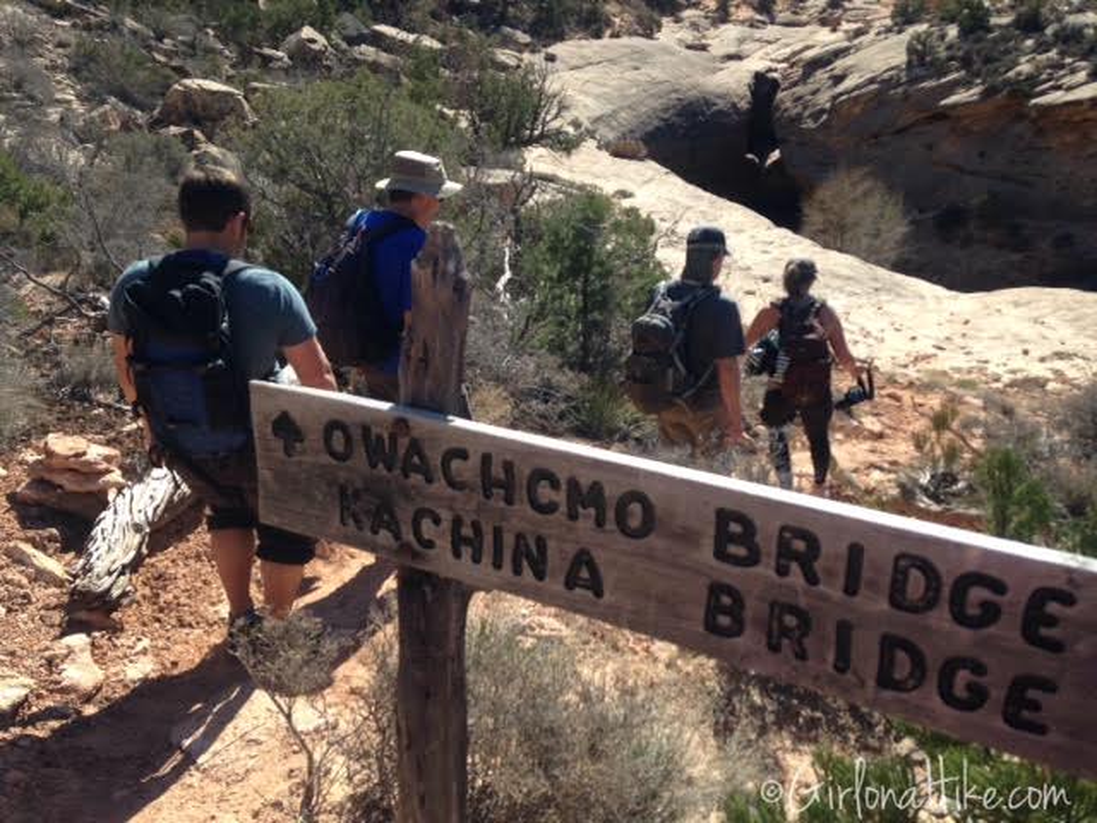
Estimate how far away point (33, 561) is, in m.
3.984
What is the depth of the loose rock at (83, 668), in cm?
353.3
